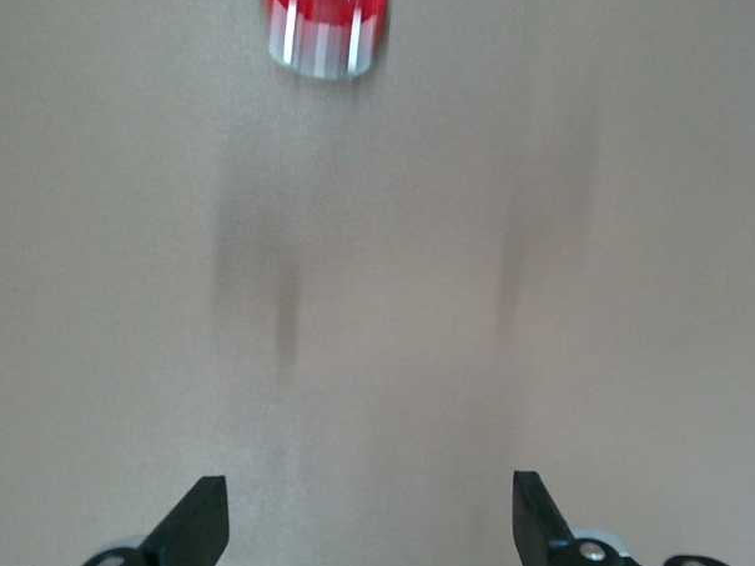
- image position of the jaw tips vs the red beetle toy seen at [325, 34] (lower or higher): Lower.
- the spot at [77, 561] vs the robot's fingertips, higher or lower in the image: Lower.
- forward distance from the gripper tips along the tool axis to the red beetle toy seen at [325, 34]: 4.5 centimeters.
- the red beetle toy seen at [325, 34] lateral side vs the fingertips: Left.
